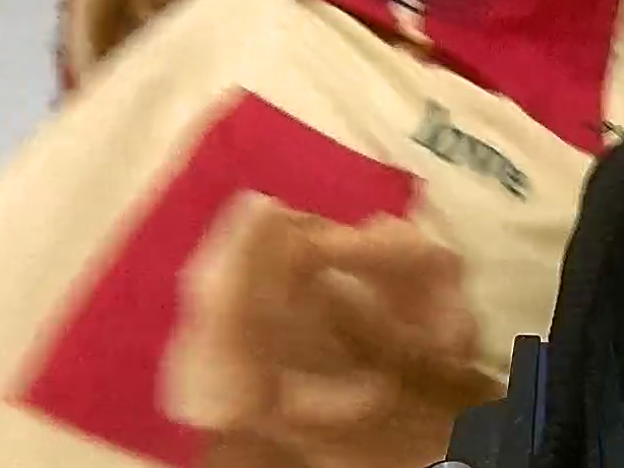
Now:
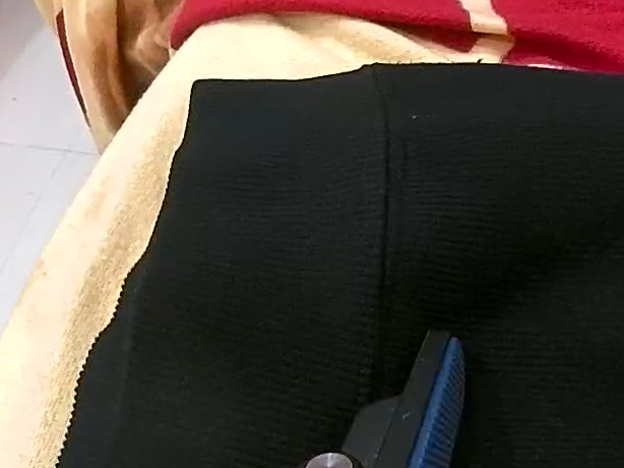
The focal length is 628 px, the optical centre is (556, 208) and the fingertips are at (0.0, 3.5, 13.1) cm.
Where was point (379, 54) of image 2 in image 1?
[344, 32]
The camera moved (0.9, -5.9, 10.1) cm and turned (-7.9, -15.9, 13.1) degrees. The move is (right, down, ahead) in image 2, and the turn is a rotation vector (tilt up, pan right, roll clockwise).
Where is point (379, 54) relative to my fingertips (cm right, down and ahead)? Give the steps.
Match in image 1: (344, 32)
Lens distortion: too large to triangulate
Estimated depth ≈ 18.6 cm
Right of the camera ≈ -5.5 cm
Down from the camera ≈ -4.8 cm
From the fingertips = (right, down, depth) − fingertips = (-5.5, -4.8, 18.6) − (0.0, 3.5, 13.1) = (-5.5, -8.3, 5.5) cm
Between the fingers? no
